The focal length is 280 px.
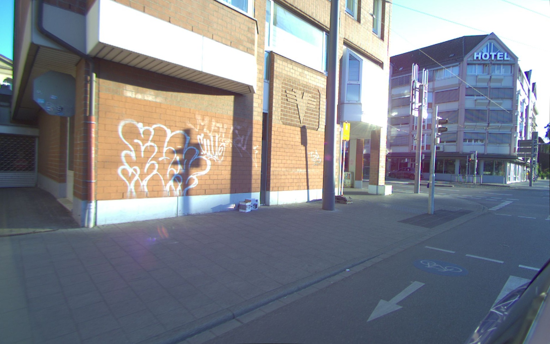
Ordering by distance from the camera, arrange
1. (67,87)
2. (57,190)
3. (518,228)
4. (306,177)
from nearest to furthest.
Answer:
(67,87), (518,228), (57,190), (306,177)

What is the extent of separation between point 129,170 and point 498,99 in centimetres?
4701

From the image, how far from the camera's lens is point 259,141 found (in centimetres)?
881

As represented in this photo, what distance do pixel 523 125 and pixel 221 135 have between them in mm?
56561

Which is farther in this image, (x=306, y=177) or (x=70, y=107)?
(x=306, y=177)

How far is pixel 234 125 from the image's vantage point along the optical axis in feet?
26.7

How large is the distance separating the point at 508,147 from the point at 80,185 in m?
48.4

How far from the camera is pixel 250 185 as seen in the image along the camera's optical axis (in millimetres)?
8571

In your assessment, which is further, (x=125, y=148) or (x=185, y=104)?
(x=185, y=104)

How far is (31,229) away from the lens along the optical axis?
5233 mm

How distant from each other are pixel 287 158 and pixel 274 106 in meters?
1.70

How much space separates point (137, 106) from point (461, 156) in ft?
145

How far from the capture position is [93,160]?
5632 mm

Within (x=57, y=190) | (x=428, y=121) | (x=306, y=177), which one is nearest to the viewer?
(x=57, y=190)

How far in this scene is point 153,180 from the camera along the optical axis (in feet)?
21.6

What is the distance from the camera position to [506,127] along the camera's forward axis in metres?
38.3

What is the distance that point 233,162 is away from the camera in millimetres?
8142

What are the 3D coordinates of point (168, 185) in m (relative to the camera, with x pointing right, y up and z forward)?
(-2.47, -0.39, 6.84)

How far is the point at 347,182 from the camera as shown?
20.0 meters

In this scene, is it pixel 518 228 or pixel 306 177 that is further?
pixel 306 177

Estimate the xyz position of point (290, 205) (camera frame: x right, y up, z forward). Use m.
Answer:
(0.64, -1.16, 9.32)

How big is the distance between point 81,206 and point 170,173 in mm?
1901

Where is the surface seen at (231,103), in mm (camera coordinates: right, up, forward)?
(-1126, 1755, 8017)
